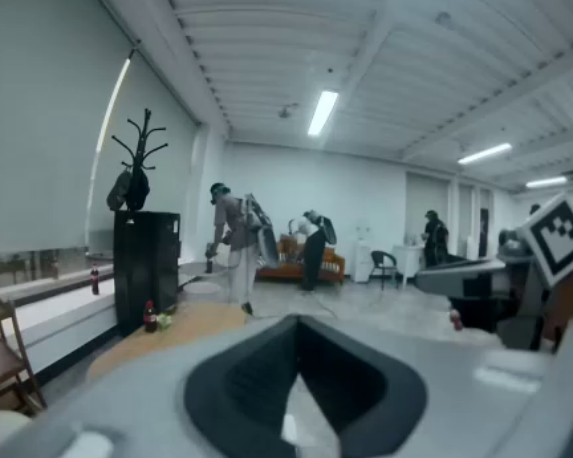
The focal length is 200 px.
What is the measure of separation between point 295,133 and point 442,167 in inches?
136.82

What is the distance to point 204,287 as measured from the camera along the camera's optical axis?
230.4 centimetres

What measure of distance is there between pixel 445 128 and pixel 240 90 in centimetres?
311.9

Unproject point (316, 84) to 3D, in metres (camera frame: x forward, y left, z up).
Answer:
(2.112, -0.369, 1.797)

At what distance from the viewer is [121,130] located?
4.226ft

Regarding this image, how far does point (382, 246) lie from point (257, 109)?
3.49 m

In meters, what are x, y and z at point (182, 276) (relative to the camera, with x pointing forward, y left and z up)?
(2.488, 1.389, -0.653)

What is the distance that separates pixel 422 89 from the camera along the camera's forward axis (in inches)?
70.43

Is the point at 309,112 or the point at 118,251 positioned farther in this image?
the point at 309,112

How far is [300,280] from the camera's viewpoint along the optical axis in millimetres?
3445

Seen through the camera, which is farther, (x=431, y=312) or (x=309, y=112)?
(x=309, y=112)

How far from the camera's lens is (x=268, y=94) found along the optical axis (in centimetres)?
241.7

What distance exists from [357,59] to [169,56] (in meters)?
1.88

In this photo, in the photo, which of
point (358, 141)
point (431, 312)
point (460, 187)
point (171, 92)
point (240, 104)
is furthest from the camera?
point (460, 187)

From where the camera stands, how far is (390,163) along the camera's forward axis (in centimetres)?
389.5

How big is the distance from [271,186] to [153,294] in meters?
2.87

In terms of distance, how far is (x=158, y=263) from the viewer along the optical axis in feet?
4.28

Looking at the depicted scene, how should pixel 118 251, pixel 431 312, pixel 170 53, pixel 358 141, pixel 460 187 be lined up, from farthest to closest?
pixel 460 187 → pixel 358 141 → pixel 431 312 → pixel 170 53 → pixel 118 251

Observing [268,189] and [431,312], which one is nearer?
[431,312]

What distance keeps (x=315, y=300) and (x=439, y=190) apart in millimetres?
4039

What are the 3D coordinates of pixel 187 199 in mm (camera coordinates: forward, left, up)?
(2728, 1445, 414)

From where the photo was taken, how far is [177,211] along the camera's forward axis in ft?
8.18

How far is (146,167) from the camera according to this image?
116.3cm
